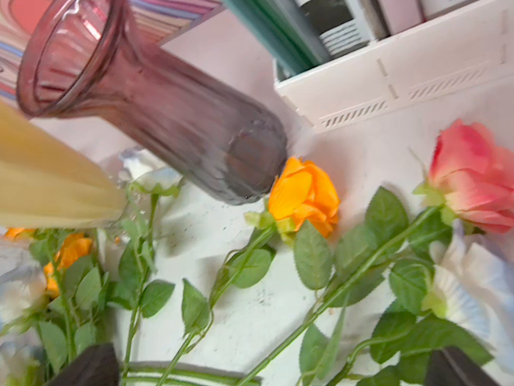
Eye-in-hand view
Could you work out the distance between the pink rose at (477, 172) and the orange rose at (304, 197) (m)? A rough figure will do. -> about 0.13 metres
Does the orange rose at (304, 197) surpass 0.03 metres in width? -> yes
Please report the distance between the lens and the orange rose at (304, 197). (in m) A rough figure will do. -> about 0.30 metres
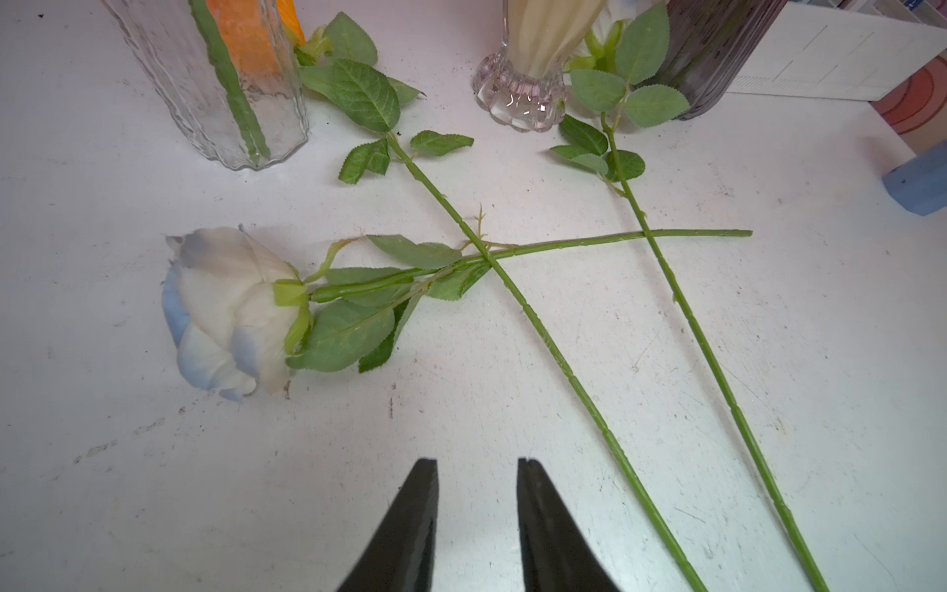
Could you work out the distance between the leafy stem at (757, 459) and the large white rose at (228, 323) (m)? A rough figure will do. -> about 0.31 metres
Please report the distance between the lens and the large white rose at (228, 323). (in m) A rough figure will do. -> about 0.13 metres
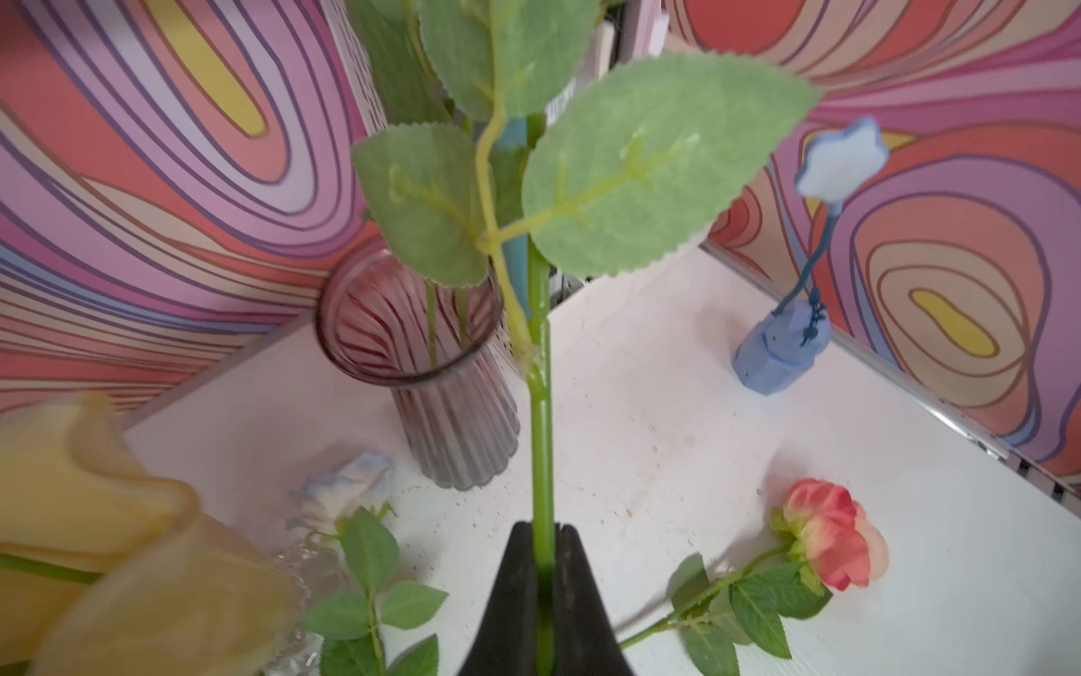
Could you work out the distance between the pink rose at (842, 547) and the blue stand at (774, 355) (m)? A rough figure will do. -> about 0.16 metres
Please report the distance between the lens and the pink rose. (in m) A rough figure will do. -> about 0.29 metres
